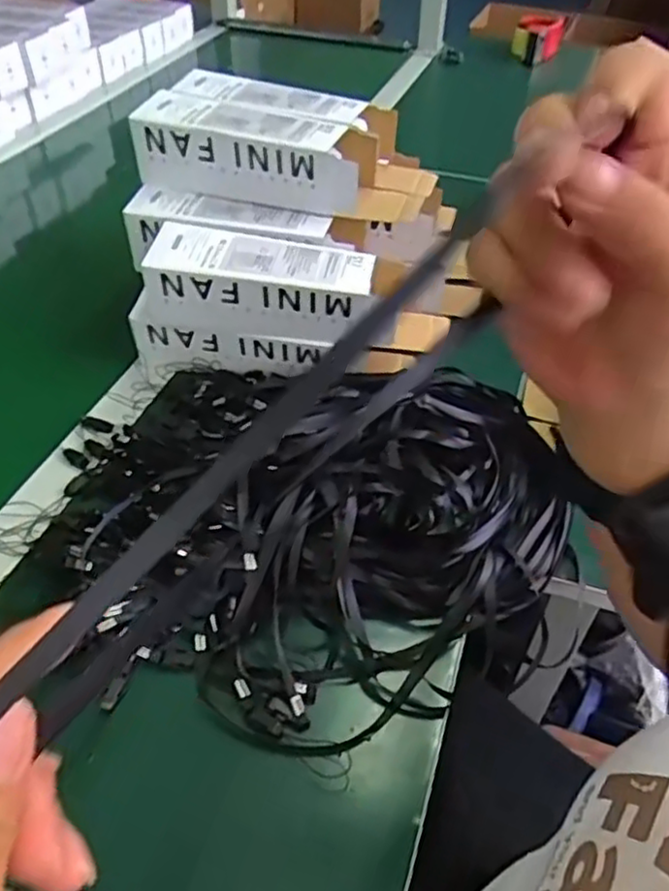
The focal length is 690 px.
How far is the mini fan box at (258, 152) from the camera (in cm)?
59.1
